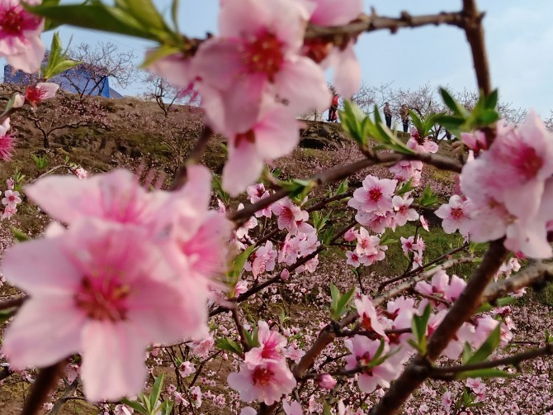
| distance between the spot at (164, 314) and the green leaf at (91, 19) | 6.6 cm. |
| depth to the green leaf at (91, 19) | 14.3 cm. |
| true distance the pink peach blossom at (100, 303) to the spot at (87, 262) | 1.2 cm. |
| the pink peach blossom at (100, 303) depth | 14.2 cm. |
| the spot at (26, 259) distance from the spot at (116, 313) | 2.4 cm. |
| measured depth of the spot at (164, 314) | 13.9 cm. |
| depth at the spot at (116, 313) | 14.2 cm. |
